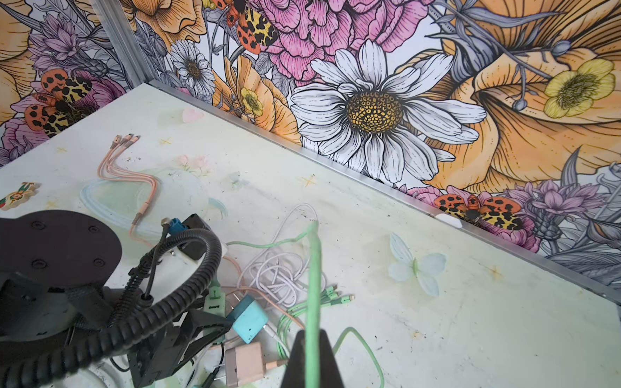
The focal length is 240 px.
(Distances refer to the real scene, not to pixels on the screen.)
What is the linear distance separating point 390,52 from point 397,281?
13.24 inches

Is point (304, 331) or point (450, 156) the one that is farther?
point (450, 156)

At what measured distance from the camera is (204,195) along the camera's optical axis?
456 mm

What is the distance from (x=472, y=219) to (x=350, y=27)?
1.350ft

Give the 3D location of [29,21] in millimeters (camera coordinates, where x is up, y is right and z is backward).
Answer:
(310, -537, -473)

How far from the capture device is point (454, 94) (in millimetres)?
355

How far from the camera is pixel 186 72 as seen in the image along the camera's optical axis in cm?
60.9

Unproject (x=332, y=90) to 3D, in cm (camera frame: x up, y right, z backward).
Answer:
(17.8, 4.0, -44.6)

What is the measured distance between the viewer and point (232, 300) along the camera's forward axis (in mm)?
351

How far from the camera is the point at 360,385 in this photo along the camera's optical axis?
11.98 inches

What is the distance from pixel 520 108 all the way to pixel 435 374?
14.40 inches

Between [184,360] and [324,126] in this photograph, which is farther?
[324,126]

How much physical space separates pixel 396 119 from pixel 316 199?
0.658 ft

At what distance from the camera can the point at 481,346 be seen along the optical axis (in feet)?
1.124

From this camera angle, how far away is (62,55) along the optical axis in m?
0.530

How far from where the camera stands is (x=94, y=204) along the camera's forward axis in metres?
0.427

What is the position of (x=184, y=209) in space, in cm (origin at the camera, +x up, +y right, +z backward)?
(-2.8, -23.3, -43.5)

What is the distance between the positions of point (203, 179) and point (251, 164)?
101mm

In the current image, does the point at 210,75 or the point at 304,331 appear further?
the point at 210,75

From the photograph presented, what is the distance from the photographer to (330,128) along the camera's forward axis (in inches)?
19.88

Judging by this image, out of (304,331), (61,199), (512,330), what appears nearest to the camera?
(304,331)

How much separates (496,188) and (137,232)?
631 millimetres

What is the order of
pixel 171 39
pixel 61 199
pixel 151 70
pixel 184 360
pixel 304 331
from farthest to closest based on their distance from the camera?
pixel 151 70
pixel 171 39
pixel 61 199
pixel 184 360
pixel 304 331
